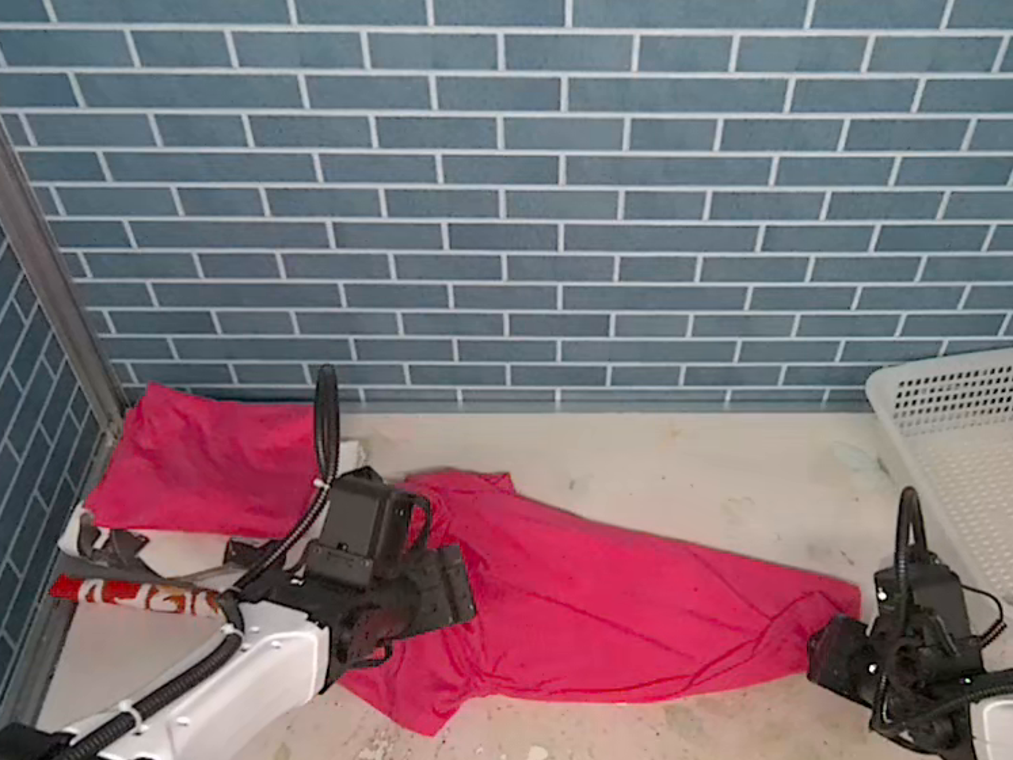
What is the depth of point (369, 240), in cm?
107.8
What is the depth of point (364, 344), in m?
1.197
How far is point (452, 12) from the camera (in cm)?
89.5
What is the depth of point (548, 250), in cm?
109.0
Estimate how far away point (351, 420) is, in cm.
123.0
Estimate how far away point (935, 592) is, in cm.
73.6
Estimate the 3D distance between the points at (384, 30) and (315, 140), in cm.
14.0
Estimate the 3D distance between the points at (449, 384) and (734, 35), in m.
0.529
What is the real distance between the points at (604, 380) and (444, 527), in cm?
30.7
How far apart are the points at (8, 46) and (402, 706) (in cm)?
71.2
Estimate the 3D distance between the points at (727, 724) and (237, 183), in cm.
73.9
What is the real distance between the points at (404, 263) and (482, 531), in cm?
30.9
